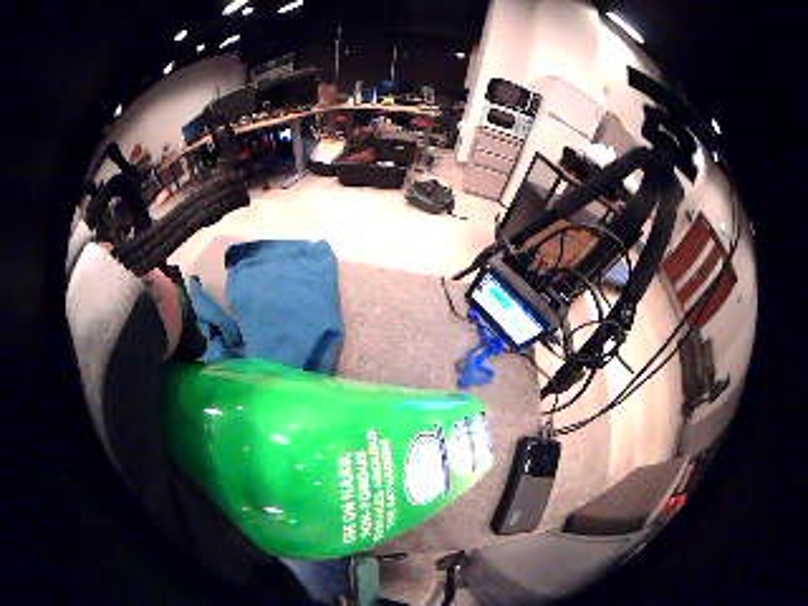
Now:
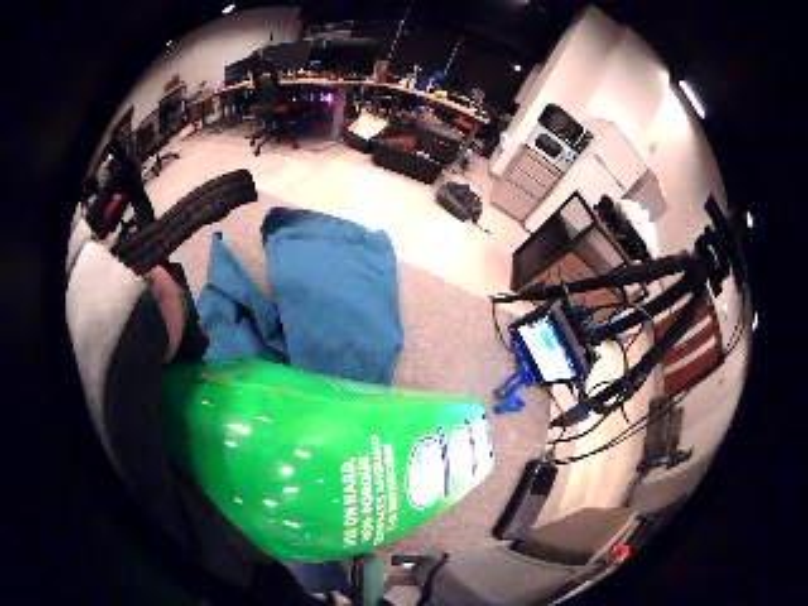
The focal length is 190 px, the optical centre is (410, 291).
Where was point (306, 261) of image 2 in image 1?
[258, 280]
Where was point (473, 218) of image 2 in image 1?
[448, 209]
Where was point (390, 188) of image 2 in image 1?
[360, 203]
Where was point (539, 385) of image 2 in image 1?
[513, 352]
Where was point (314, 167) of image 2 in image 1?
[285, 202]
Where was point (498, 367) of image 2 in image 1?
[456, 340]
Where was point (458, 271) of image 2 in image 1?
[440, 263]
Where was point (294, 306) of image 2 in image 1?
[251, 319]
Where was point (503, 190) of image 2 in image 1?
[473, 175]
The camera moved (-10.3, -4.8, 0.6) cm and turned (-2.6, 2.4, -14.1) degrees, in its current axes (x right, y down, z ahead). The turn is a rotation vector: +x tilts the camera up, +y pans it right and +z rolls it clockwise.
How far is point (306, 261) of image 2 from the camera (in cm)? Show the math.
Match in image 1: (258, 280)
Lens distortion: too large to triangulate
Estimated depth ≈ 23.6 cm
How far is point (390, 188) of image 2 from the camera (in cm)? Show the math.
Match in image 1: (360, 203)
Lens distortion: too large to triangulate
Estimated depth ≈ 130.0 cm
